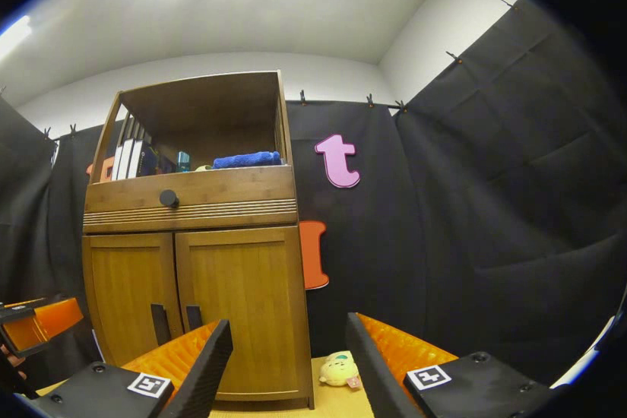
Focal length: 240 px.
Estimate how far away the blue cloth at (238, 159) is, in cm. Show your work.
Physical size ≈ 17.9 cm
Edge pixels: (213, 161), (280, 157)
Apparent size = √((280 − 213)² + (161 − 157)²) = 67 px
Depth = focal length × physical size / apparent size = 240 × 17.9 / 67 = 64.1 cm
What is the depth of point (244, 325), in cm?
49.4
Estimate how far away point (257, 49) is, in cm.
212.6
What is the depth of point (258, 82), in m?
0.789
